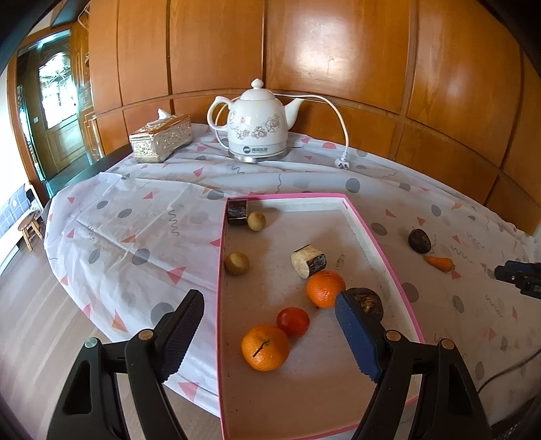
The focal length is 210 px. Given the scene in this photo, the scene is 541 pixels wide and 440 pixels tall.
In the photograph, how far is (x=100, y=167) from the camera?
508 millimetres

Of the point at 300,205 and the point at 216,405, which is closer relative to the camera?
the point at 216,405

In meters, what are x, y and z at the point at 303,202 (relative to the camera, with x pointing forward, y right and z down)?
(0.314, 0.053, -0.051)

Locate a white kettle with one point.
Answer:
[256, 128]

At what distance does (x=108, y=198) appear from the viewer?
36.6cm

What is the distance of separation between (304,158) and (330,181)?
13.4 cm

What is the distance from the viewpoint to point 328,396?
136 mm

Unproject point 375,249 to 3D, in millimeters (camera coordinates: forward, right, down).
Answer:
(234, 132, 17)

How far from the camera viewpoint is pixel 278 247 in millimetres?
263

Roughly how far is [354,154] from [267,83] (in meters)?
0.31

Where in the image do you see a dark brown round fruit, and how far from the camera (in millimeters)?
[366, 301], 175 millimeters

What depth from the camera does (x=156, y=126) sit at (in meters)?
0.44

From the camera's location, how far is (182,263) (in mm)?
244

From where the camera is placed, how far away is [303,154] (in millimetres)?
500

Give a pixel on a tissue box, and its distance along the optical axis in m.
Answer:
(161, 137), 0.452 m

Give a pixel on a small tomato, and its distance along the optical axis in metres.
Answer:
[293,321], 0.171 metres

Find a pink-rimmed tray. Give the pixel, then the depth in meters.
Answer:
[332, 361], 0.161 meters

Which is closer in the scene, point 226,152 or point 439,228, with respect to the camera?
point 439,228

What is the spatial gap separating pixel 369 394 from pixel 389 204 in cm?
33.8

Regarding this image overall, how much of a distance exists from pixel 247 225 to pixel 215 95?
0.52 m

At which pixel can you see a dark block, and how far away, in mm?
(237, 211), 272 mm

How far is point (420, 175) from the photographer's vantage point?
0.44 meters

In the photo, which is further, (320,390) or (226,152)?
(226,152)
